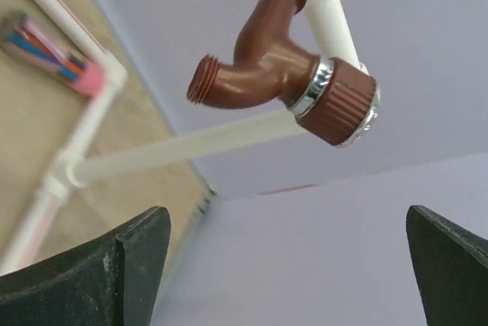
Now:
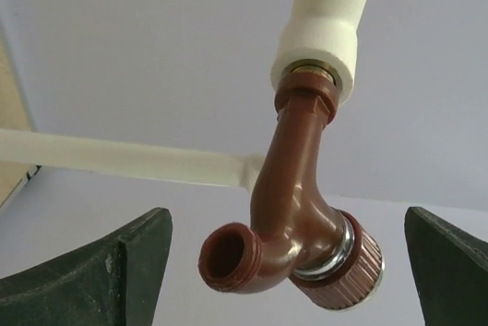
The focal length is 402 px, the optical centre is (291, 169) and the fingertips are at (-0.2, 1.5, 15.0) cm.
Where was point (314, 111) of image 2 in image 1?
out of view
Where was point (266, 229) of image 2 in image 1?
[243, 64]
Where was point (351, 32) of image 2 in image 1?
out of view
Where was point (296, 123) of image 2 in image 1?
out of view
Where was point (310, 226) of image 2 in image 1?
[286, 65]
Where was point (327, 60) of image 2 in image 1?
out of view
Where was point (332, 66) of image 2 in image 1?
out of view
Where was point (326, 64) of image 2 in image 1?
out of view
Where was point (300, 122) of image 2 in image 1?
out of view
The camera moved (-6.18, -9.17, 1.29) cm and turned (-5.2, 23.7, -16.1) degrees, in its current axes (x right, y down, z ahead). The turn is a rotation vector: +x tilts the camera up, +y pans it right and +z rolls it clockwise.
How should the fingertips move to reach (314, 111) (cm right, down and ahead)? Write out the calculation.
Match in image 1: out of view, so can't triangulate
Depth ≈ 16.4 cm
Right of the camera = (x − centre x) × depth ÷ focal length = (314 − 291) × 16.4 ÷ 402 = 0.9 cm
Down from the camera = (y − centre y) × depth ÷ focal length = (111 − 169) × 16.4 ÷ 402 = -2.4 cm
From the fingertips = (right, down, depth) − fingertips = (0.9, -2.4, 16.4) − (-0.2, 1.5, 15.0) = (1.1, -3.9, 1.4) cm
If I closed now, would that point be between the fingertips? no
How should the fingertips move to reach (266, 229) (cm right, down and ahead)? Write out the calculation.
Match in image 1: (243, 64)
Lens distortion: small
Corrected for the turn = (243, 64) rotated by (5.2, -23.7, 16.1) degrees = (97, -30)
Shift in y = -30 − 229 = -259 px
Pixels from centre = -30 − 169 = -199 px
Depth = (focal length × move down − pixels from centre × move ahead) ÷ shift = (402 × (-9.17) − (-199) × 1.29) ÷ (-259) = (-3686.34 − (-256.71)) ÷ (-259) = -3429.63 ÷ (-259) = 13.2 cm
Right of the camera = (x − centre x) × depth ÷ focal length = (266 − 291) × 13.2 ÷ 402 = -0.8 cm
Down from the camera = (y − centre y) × depth ÷ focal length = (229 − 169) × 13.2 ÷ 402 = 2.0 cm
From the fingertips = (right, down, depth) − fingertips = (-0.8, 2.0, 13.2) − (-0.2, 1.5, 15.0) = (-0.6, 0.5, -1.8) cm
If I closed now, would that point be between the fingertips? maybe
